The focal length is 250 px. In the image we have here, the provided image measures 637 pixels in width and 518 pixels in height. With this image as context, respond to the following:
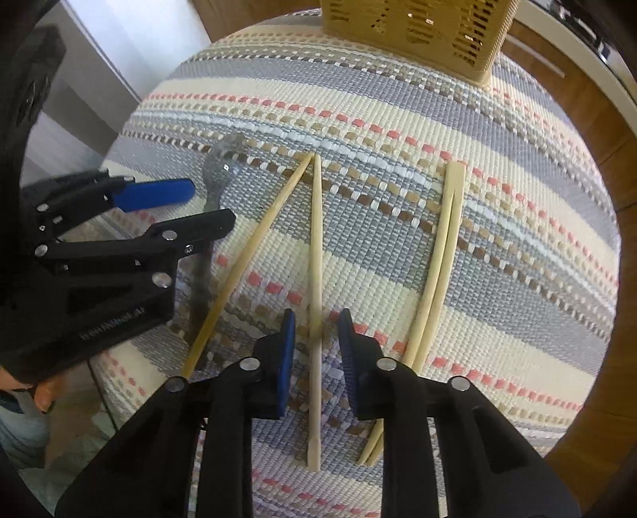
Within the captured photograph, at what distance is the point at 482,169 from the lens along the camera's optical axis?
137mm

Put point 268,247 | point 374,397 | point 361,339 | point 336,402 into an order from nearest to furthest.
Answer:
point 374,397
point 361,339
point 336,402
point 268,247

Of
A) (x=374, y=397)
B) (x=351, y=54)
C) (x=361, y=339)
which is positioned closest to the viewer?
(x=374, y=397)

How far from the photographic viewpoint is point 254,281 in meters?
0.140

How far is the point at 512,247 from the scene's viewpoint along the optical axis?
124mm

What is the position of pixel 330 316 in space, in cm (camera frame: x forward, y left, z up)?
(13.1, -0.7, -3.1)

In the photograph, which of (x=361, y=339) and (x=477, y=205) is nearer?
(x=361, y=339)

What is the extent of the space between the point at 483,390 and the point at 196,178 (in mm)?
247

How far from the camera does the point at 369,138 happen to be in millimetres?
150

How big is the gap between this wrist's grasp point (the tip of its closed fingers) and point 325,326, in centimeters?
0.3

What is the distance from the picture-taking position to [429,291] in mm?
124

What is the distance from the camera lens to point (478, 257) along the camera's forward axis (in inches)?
5.00

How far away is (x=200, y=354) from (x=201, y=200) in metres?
0.104

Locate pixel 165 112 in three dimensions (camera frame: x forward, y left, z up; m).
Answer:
(0.188, 0.162, 0.155)

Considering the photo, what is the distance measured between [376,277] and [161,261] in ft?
0.352

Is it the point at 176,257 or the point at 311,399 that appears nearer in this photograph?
the point at 176,257

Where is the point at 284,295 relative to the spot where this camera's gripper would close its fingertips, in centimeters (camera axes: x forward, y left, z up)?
(0.7, 2.0, 1.6)

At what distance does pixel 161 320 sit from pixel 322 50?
0.261 m

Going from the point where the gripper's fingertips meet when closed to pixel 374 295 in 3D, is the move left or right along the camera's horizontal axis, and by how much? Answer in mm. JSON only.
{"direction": "right", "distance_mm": 30}

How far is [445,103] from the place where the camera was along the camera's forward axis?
0.150 metres

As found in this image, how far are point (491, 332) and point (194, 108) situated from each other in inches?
11.78

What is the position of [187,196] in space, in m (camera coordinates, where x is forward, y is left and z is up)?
(0.153, 0.093, 0.045)

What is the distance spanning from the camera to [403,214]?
0.450 feet

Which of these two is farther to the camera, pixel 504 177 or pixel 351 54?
pixel 351 54

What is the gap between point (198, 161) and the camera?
0.539 ft

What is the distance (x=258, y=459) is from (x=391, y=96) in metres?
0.280

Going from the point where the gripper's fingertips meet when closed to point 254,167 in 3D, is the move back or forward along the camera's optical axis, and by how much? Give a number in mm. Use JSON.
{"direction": "forward", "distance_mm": 26}
